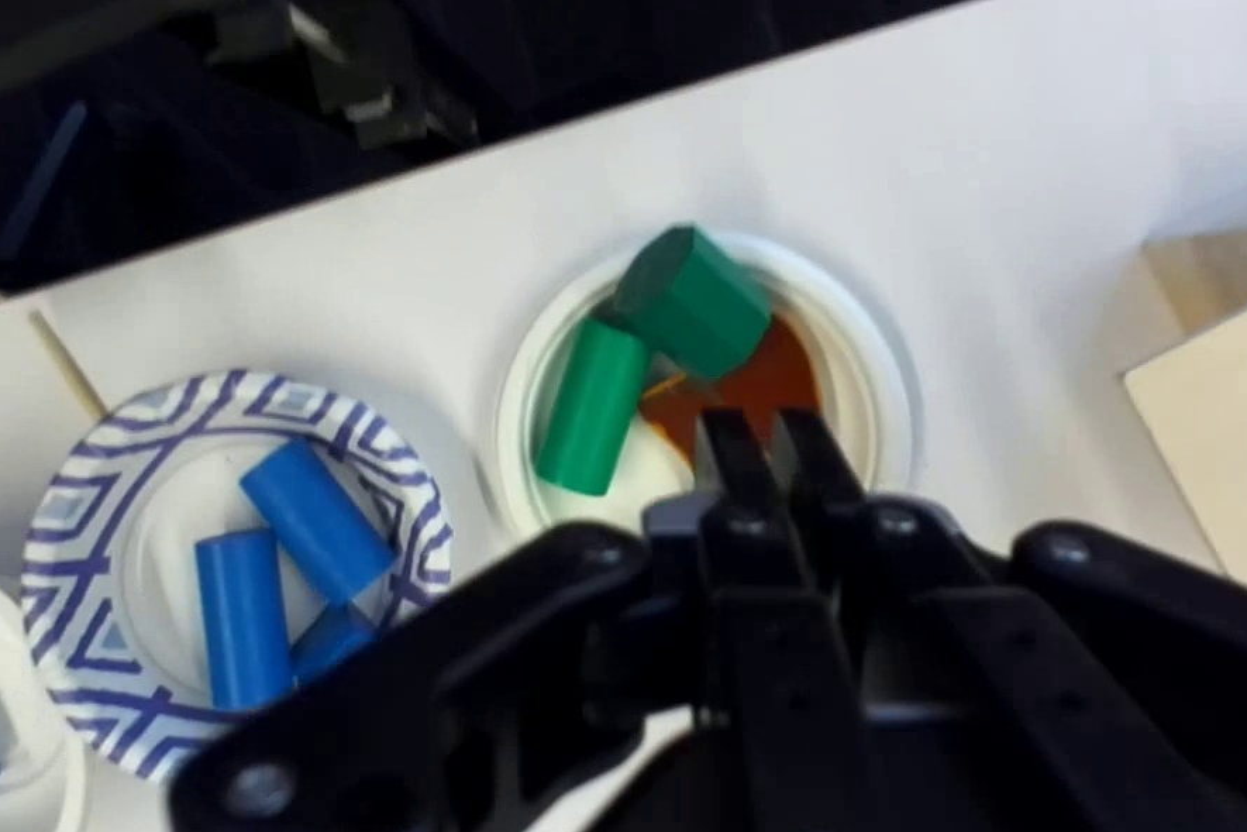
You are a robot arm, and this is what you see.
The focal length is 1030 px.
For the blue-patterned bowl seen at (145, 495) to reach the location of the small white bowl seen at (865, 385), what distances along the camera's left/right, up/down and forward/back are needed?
26.9 centimeters right, 4.2 centimeters up and 1.1 centimeters back
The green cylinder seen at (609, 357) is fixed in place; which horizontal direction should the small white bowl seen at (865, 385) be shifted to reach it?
left
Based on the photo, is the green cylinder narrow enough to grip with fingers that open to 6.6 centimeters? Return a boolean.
true
